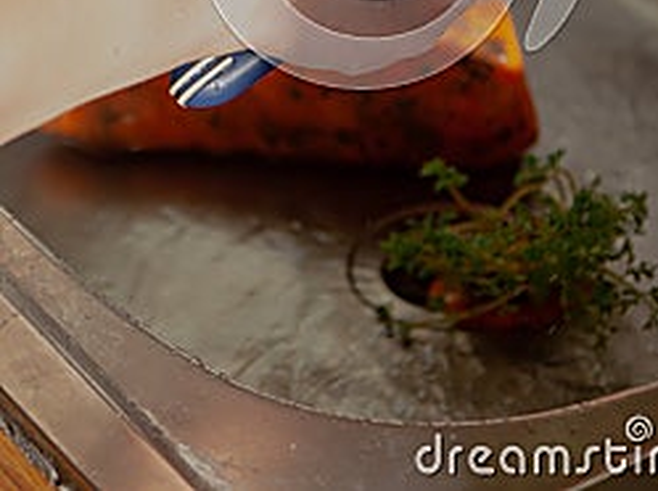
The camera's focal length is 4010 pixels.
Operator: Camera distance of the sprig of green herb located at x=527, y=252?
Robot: ~1.52 metres.
